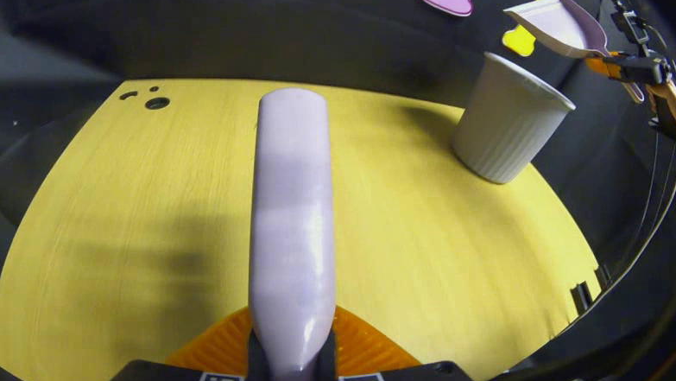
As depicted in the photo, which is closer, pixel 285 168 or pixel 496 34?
pixel 285 168

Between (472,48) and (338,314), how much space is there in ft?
2.373

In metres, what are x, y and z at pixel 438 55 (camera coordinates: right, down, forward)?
(0.265, -0.369, 0.580)

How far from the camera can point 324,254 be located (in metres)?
0.115

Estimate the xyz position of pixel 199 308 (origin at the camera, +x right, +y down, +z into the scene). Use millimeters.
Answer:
(-135, 141, 233)

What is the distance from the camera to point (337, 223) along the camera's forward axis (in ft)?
1.174

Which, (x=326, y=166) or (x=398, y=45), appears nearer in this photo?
(x=326, y=166)

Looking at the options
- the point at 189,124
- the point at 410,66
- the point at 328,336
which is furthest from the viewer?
the point at 410,66

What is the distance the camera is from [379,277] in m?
0.311

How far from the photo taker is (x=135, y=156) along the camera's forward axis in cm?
35.9

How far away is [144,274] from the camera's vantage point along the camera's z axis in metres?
0.239

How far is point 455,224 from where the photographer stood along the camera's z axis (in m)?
0.403

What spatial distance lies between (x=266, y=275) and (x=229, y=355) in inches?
1.68

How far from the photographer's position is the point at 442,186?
464mm

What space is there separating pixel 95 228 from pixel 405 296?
40.3 cm

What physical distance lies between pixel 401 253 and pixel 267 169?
0.882 ft

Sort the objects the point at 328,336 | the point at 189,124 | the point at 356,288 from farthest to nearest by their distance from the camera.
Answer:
the point at 189,124 → the point at 356,288 → the point at 328,336

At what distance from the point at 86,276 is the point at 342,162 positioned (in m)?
0.417

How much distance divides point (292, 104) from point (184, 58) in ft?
1.899

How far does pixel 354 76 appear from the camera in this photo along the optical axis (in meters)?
0.634

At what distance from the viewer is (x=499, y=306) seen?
30.6cm

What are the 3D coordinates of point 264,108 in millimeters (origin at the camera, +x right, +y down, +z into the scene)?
(-38, -50, 138)
